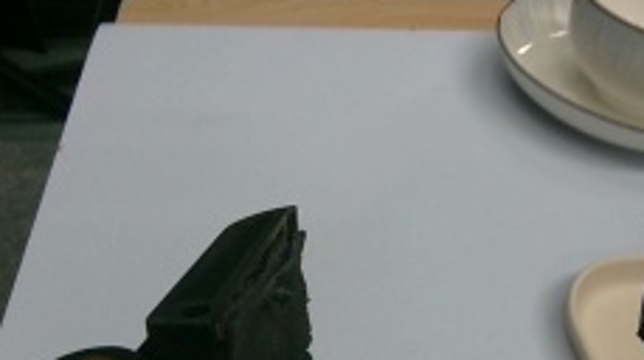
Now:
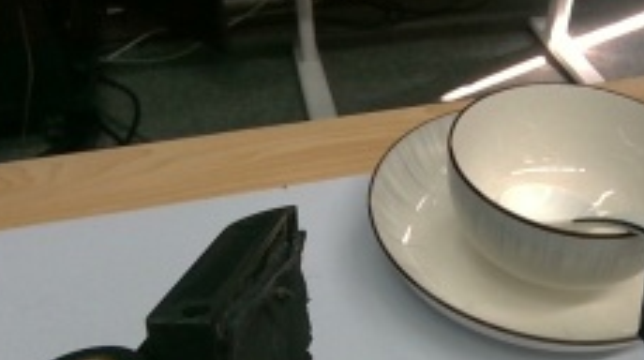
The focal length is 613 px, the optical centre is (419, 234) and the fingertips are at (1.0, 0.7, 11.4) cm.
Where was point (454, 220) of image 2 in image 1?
[565, 56]
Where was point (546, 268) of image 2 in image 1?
out of view
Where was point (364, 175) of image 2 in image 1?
[478, 31]
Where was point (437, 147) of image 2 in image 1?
[545, 13]
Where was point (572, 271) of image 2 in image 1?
out of view
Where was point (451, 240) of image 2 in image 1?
[557, 74]
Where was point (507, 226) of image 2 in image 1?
[627, 37]
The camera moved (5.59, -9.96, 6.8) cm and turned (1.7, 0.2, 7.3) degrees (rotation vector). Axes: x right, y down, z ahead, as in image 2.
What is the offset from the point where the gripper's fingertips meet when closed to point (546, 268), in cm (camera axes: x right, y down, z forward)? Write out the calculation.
In image 1: out of view, so can't triangulate
Estimated depth ≈ 25.1 cm
Right of the camera = (x − centre x) × depth ÷ focal length = (546 − 419) × 25.1 ÷ 613 = 5.2 cm
Down from the camera = (y − centre y) × depth ÷ focal length = (268 − 234) × 25.1 ÷ 613 = 1.4 cm
Offset = (right, down, depth) − fingertips = (5.2, 1.4, 25.1) − (1.0, 0.7, 11.4) = (4.2, 0.7, 13.7) cm
Would closing now pinch that exact spot? no
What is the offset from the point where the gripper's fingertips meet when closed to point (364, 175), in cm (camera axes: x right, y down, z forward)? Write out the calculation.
In image 1: (478, 31)
Lens distortion: small
Corrected for the turn = (478, 31) rotated by (-1.7, -0.2, -7.3) degrees = (450, 45)
Shift in y = 45 − 175 = -130 px
Pixels from centre = 45 − 234 = -189 px
Depth = (focal length × move down − pixels from centre × move ahead) ÷ shift = (613 × (-9.96) − (-189) × 6.8) ÷ (-130) = (-6105.48 − (-1285.2)) ÷ (-130) = -4820.28 ÷ (-130) = 37.1 cm
Right of the camera = (x − centre x) × depth ÷ focal length = (364 − 419) × 37.1 ÷ 613 = -3.3 cm
Down from the camera = (y − centre y) × depth ÷ focal length = (175 − 234) × 37.1 ÷ 613 = -3.6 cm
Offset = (right, down, depth) − fingertips = (-3.3, -3.6, 37.1) − (1.0, 0.7, 11.4) = (-4.3, -4.3, 25.7) cm
Would closing now pinch that exact spot? no
